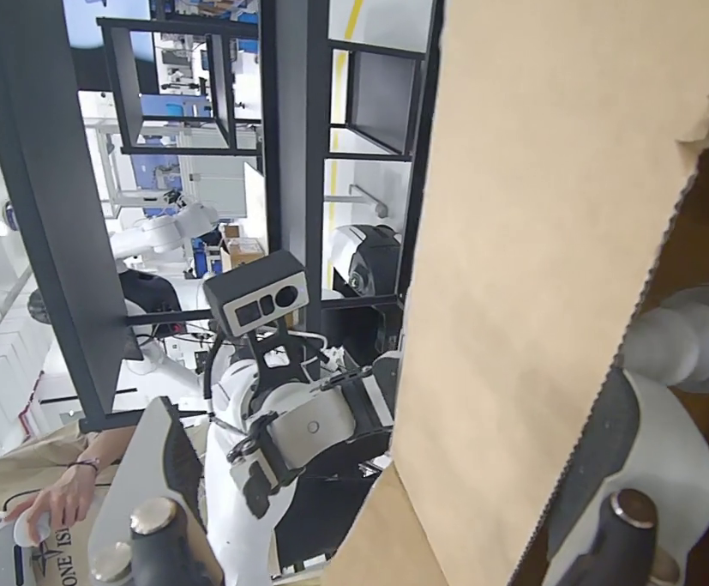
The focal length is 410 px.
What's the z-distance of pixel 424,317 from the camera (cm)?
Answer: Maybe 18.6 cm.
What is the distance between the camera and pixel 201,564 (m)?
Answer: I'd say 0.068 m.
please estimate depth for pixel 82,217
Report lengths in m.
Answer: It's roughly 0.664 m from the lens.
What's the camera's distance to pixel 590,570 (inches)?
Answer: Depth: 2.2 in.
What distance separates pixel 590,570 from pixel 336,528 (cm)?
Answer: Straight line: 96.2 cm.
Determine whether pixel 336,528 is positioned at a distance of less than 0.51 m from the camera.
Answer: Nope.
